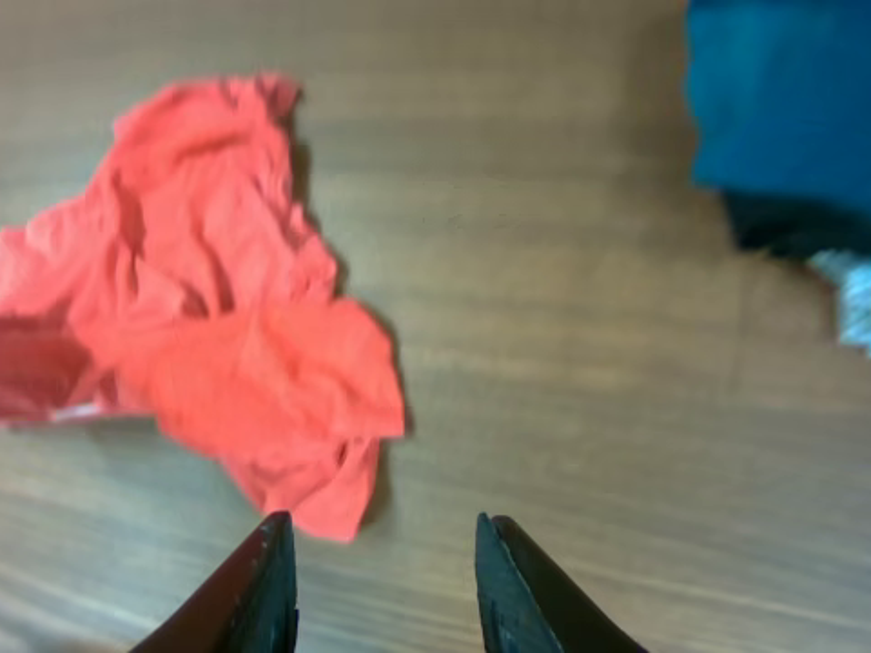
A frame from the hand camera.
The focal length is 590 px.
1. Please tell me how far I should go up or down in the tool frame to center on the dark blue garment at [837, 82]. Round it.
up: 0.06 m
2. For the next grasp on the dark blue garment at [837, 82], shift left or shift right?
right
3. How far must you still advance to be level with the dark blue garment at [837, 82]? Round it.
0.27 m
